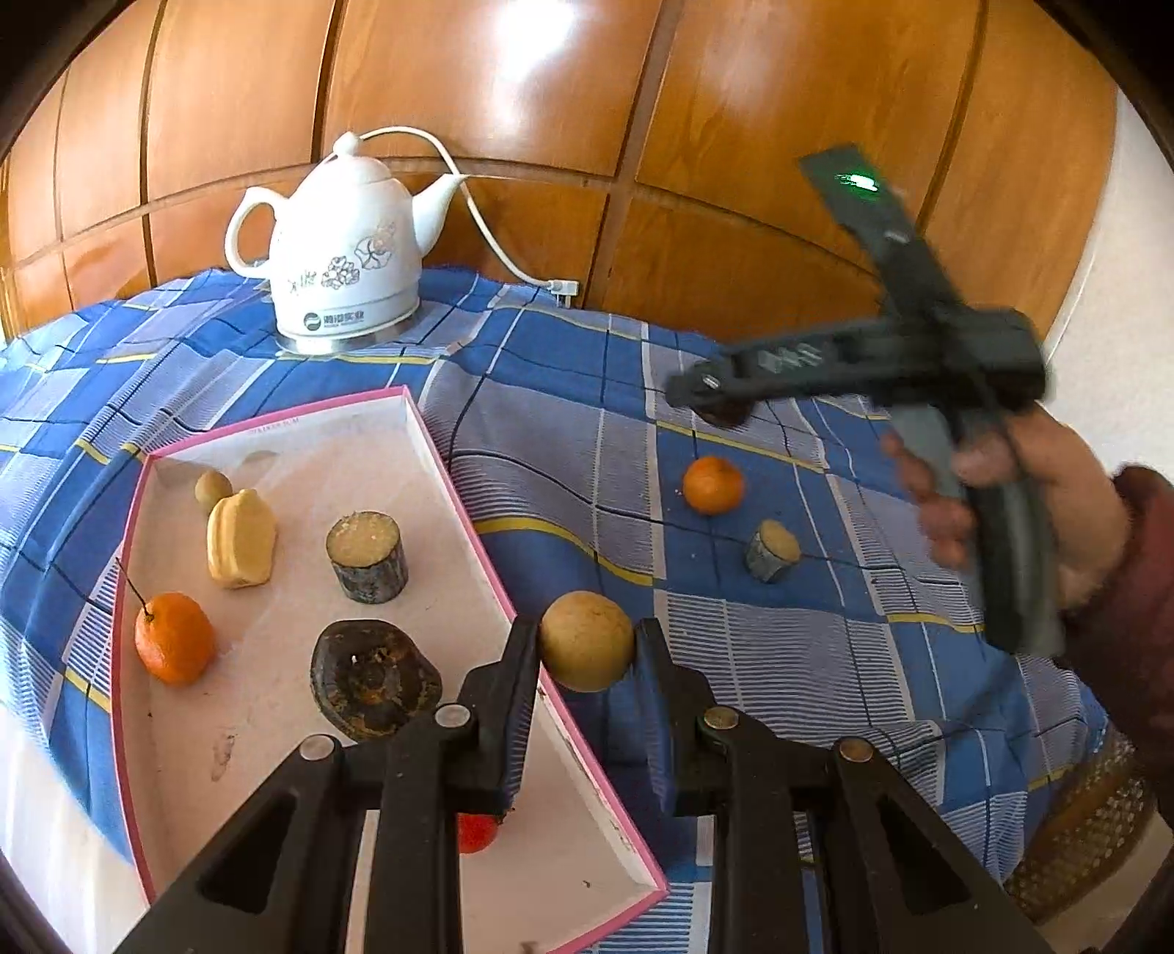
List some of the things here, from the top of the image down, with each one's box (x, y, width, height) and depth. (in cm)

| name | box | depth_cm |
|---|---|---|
| white electric kettle | [225, 132, 242, 222] | 28.7 |
| dark brown round object | [326, 511, 82, 94] | 17.9 |
| small cylindrical wood piece | [745, 519, 56, 64] | 24.7 |
| dark brown round object | [310, 619, 132, 122] | 14.0 |
| red ball | [457, 813, 43, 41] | 11.8 |

